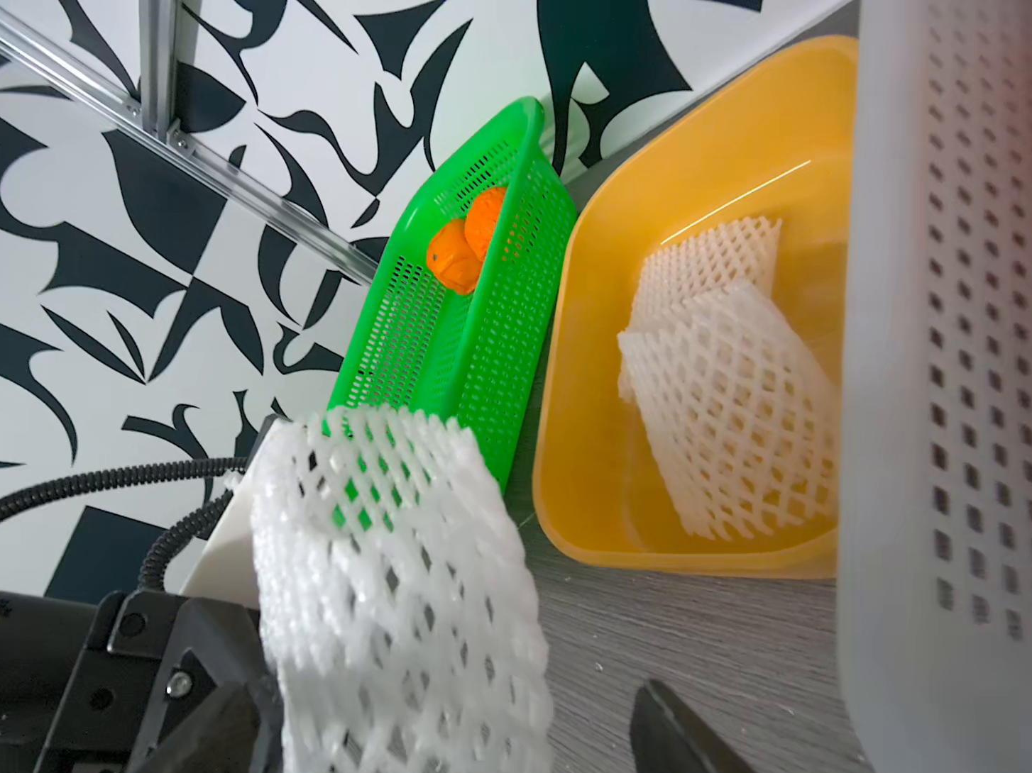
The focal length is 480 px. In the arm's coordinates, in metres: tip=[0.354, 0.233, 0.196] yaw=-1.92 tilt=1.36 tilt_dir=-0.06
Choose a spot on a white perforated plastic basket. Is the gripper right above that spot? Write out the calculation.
White perforated plastic basket: pixel (996, 530)
Going straight down, the gripper lands at: (451, 701)
Error right in the image ≈ 0.082 m
Error up in the image ≈ 0.037 m
Image right, in the arm's axes = (cos(yaw), sin(yaw)) = (cos(-1.92), sin(-1.92)) = (-0.342, -0.940)
Image up, in the arm's axes = (-sin(yaw), cos(yaw)) = (0.940, -0.342)
Move = error right * image right + error up * image up = 0.082 * (-0.342, -0.940) + 0.037 * (0.940, -0.342) = (0.007, -0.090) m
New position = tip + move = (0.354, 0.233) + (0.007, -0.090) = (0.361, 0.143) m
Distance to move = sqrt(0.007^2 + (-0.090)^2) = 0.090 m
Lined up (within 0.02 m)? 0.090 >= 0.02, so no
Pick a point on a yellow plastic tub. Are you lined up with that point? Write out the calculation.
Yellow plastic tub: pixel (755, 154)
Going straight down, the gripper lands at: (451, 701)
Error right in the image ≈ 0.108 m
Error up in the image ≈ 0.270 m
Image right, in the arm's axes = (cos(yaw), sin(yaw)) = (cos(-1.92), sin(-1.92)) = (-0.342, -0.940)
Image up, in the arm's axes = (-sin(yaw), cos(yaw)) = (0.940, -0.342)
Move = error right * image right + error up * image up = 0.108 * (-0.342, -0.940) + 0.270 * (0.940, -0.342) = (0.217, -0.194) m
New position = tip + move = (0.354, 0.233) + (0.217, -0.194) = (0.571, 0.039) m
Distance to move = sqrt(0.217^2 + (-0.194)^2) = 0.291 m
Lined up (within 0.02 m)? 0.291 >= 0.02, so no
